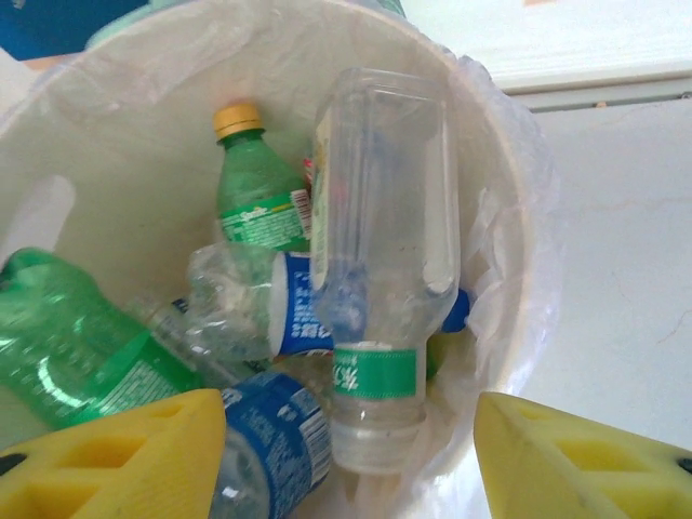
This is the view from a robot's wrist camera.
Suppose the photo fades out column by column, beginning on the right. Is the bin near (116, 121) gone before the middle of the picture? No
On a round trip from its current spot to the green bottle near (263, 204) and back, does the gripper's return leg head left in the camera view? No
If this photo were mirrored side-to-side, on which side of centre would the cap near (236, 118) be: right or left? Right
